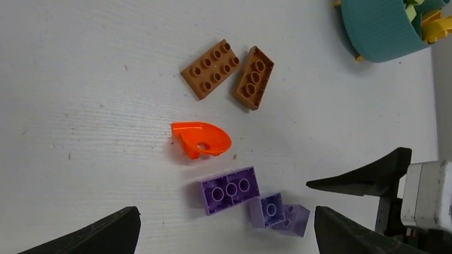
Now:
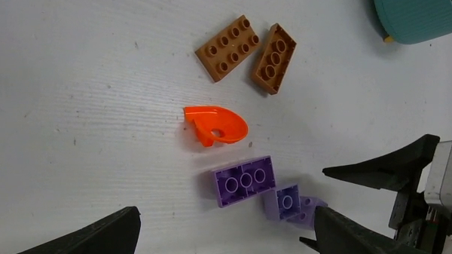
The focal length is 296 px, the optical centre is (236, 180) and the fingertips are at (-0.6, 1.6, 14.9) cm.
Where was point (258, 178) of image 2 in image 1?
[243, 187]
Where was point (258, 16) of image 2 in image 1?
[238, 40]
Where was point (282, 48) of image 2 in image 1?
[261, 68]
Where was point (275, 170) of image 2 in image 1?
[259, 180]
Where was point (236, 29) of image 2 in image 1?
[218, 52]
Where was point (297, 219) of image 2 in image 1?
[282, 226]
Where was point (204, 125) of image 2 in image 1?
[190, 139]
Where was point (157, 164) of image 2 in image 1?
[147, 176]
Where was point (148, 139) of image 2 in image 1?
[137, 153]
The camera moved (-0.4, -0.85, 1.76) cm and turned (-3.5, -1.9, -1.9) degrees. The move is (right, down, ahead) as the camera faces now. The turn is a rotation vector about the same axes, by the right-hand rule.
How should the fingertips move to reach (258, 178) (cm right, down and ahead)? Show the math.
Match in image 1: (243, 187)
Lens distortion: small
Corrected for the turn = (243, 187) rotated by (3.5, 1.9, 1.9) degrees = (253, 169)
Shift in y = 169 − 178 = -9 px, too small to triangulate
Depth ≈ 27.4 cm
Right of the camera = (x − centre x) × depth / focal length = (258 − 236) × 27.4 / 296 = 2.0 cm
Down from the camera = (y − centre y) × depth / focal length = (178 − 180) × 27.4 / 296 = -0.2 cm
From the fingertips = (right, down, depth) − fingertips = (2.0, -0.2, 27.4) − (-0.6, 1.6, 14.9) = (2.6, -1.8, 12.5) cm
Would the fingertips close on that exact spot? no
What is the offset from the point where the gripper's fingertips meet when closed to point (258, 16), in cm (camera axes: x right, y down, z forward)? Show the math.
Match in image 1: (238, 40)
Lens distortion: small
Corrected for the turn = (238, 40) rotated by (3.5, 1.9, 1.9) degrees = (253, 17)
Shift in x = 253 − 258 = -5 px, too small to triangulate
Depth ≈ 29.3 cm
Right of the camera ≈ 2.2 cm
Down from the camera ≈ -16.4 cm
From the fingertips = (right, down, depth) − fingertips = (2.2, -16.4, 29.3) − (-0.6, 1.6, 14.9) = (2.8, -18.0, 14.4) cm
Would the fingertips close on that exact spot? no
